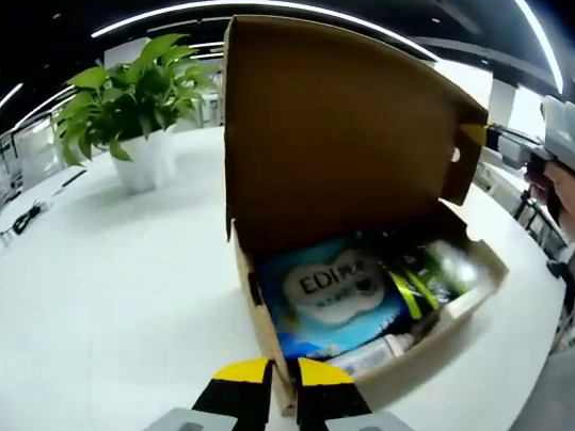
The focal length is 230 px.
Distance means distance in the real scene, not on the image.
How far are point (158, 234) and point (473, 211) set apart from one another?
0.761 m

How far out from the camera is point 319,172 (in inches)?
7.83

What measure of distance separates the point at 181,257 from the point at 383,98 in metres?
0.296

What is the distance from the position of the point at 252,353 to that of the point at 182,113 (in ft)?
1.518

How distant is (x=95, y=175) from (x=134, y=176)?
0.326 m

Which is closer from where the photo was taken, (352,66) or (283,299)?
(352,66)

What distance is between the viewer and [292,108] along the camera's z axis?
158mm

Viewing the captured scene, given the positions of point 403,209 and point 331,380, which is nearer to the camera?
point 331,380

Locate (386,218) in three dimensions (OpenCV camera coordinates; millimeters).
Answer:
(121, 0, 259)

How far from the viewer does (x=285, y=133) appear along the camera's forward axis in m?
0.169

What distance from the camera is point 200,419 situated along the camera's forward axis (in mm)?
44

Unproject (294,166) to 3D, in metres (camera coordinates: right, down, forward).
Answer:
(0.006, -0.041, 0.188)

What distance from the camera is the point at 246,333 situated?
7.80 inches

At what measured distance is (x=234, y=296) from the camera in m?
0.234

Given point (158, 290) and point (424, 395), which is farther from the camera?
point (158, 290)

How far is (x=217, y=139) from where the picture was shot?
2.398ft

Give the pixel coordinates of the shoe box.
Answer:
(432, 342)

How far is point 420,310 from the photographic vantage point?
15.8cm
